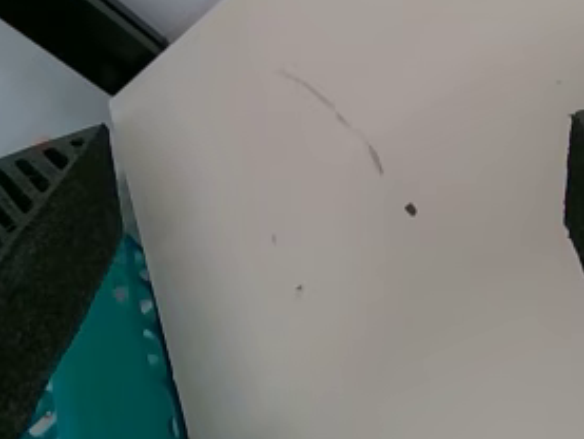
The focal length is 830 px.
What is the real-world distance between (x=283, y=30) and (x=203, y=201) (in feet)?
0.323

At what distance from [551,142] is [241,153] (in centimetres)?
16.1

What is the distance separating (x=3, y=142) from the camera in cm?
56.9

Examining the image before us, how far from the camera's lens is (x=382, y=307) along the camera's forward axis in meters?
0.319

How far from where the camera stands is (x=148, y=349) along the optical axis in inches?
14.40

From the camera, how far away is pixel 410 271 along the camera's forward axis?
318 millimetres

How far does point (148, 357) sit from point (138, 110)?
0.542 ft

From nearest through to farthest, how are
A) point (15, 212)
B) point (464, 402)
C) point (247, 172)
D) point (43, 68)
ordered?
point (15, 212), point (464, 402), point (247, 172), point (43, 68)

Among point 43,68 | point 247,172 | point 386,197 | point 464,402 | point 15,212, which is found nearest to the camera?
point 15,212

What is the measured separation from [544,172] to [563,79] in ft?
0.133

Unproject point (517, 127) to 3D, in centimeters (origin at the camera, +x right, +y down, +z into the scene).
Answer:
(8.8, -3.6, 31.3)

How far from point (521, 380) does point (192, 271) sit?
173mm

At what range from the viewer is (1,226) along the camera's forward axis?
10.9 cm

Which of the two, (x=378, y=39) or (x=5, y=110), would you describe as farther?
(x=5, y=110)

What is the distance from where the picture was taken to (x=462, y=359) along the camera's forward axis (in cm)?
28.9

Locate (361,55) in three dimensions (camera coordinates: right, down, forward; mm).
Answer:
(33, -77, 384)

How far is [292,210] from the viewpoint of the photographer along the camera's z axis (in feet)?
1.213

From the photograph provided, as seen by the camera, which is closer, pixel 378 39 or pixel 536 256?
pixel 536 256

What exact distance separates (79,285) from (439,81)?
25.0 centimetres

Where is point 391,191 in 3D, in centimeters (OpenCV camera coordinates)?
(4.1, -1.2, 33.9)

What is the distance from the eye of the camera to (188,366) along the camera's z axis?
0.369m

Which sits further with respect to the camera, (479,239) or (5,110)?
(5,110)

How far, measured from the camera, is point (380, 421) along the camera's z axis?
30.0 cm
